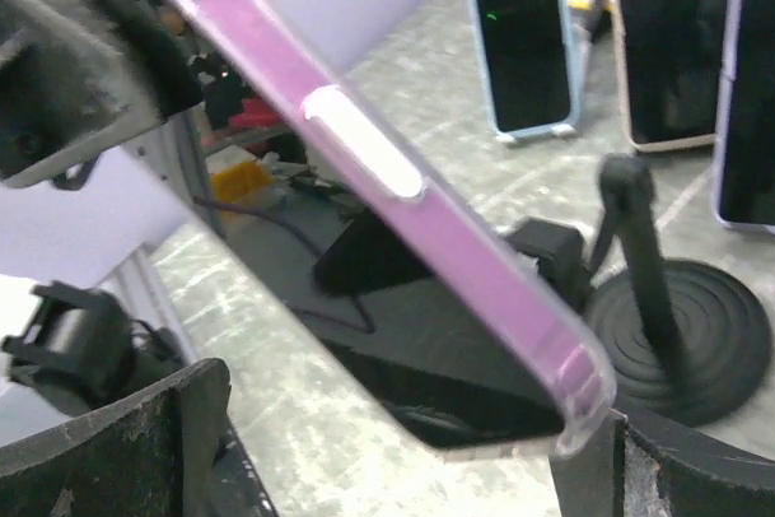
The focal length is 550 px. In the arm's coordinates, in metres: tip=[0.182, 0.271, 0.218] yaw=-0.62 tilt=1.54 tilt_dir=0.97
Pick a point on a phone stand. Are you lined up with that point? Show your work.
Phone stand: pixel (677, 318)
Spot straight below the gripper: (383, 372)
Error right in the image ≈ 0.090 m
Error up in the image ≈ 0.120 m
Image right, in the arm's axes = (cos(yaw), sin(yaw)) = (cos(-0.62), sin(-0.62)) = (0.814, -0.581)
Image up, in the arm's axes = (-sin(yaw), cos(yaw)) = (0.581, 0.814)
Move = error right × image right + error up × image up = 0.090 × (0.814, -0.581) + 0.120 × (0.581, 0.814) = (0.143, 0.045) m
Target = tip + move = (0.182, 0.271) + (0.143, 0.045) = (0.325, 0.316) m
Length of the move = √(0.143² + 0.045²) = 0.150 m
Lined up (within 0.02 m)? 0.150 ≥ 0.02, so no
